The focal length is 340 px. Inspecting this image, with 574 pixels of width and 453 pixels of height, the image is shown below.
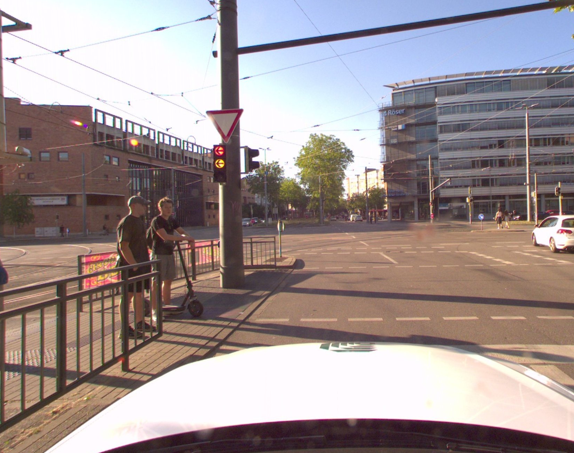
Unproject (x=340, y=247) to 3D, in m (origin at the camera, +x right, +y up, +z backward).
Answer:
(2.75, -1.02, -16.53)

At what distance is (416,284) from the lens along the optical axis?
7118mm

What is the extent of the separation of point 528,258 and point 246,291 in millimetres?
9309

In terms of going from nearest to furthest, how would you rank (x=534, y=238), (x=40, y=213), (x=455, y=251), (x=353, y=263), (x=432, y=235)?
(x=353, y=263), (x=455, y=251), (x=534, y=238), (x=432, y=235), (x=40, y=213)

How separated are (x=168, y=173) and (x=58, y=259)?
189ft

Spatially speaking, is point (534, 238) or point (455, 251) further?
point (534, 238)

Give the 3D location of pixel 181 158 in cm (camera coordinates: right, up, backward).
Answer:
(-2304, 1550, -8206)

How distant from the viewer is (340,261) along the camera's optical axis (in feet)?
37.4

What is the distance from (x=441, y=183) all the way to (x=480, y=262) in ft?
170

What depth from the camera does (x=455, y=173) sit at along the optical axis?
5492cm

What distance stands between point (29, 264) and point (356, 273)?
14028mm

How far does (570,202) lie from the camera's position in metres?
50.8

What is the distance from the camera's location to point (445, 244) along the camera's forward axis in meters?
15.8

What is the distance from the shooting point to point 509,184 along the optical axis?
52.2 meters

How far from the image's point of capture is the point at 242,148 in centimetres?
791

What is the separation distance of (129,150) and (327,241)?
186 ft

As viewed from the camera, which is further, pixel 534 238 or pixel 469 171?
pixel 469 171

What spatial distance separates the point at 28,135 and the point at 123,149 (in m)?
12.5

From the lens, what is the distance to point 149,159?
71392mm

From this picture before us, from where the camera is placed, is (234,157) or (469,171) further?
(469,171)

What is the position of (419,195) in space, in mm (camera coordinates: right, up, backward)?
(24324, 5637, -58245)

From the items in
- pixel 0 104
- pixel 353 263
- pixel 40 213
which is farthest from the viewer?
pixel 40 213

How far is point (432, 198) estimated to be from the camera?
178 feet
